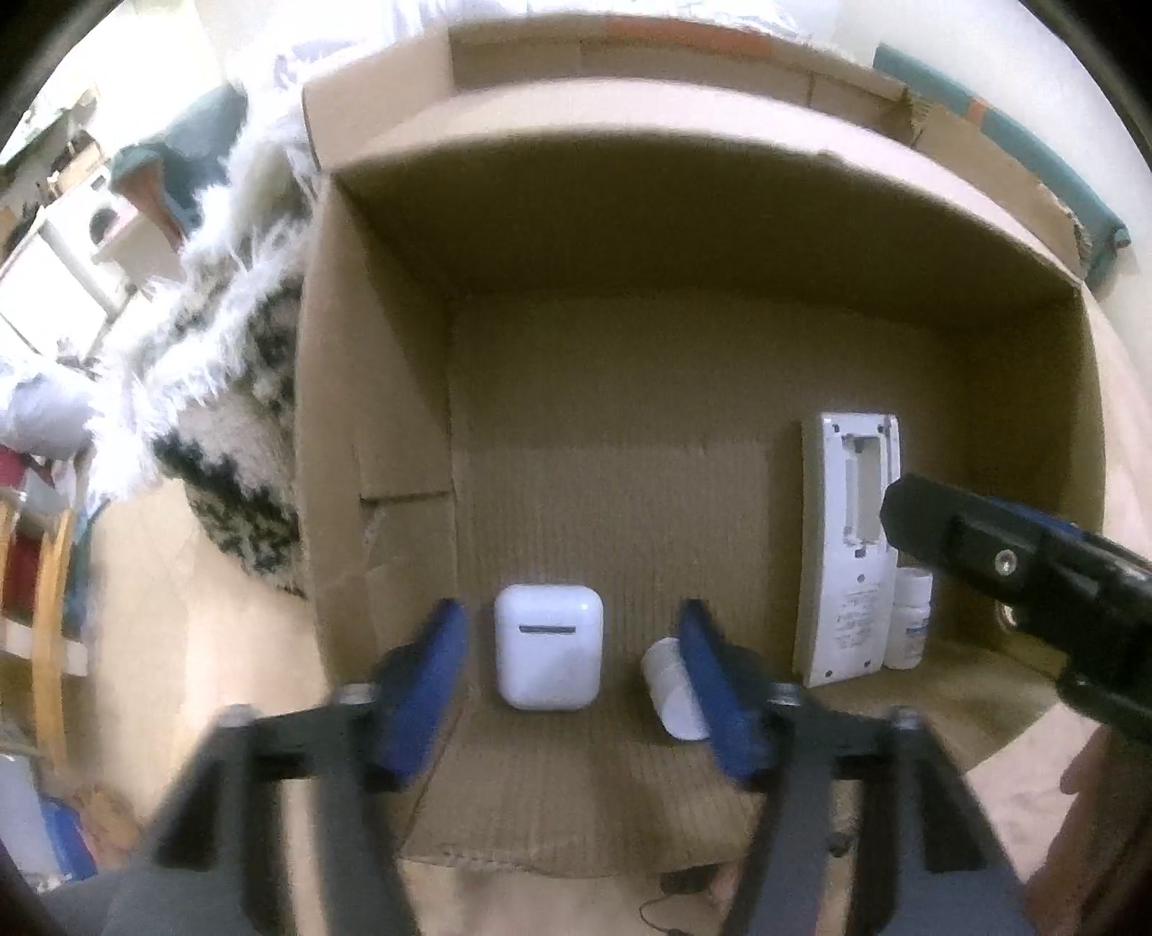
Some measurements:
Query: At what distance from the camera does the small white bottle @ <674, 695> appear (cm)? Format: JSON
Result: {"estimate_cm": 13.9}
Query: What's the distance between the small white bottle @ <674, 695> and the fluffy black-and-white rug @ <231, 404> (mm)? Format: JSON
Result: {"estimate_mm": 213}
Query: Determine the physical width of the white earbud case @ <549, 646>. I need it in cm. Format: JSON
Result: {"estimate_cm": 4.2}
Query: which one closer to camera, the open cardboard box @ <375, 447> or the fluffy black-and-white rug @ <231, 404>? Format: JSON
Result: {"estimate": "open cardboard box"}
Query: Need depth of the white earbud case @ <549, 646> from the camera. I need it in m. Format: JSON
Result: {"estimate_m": 0.164}
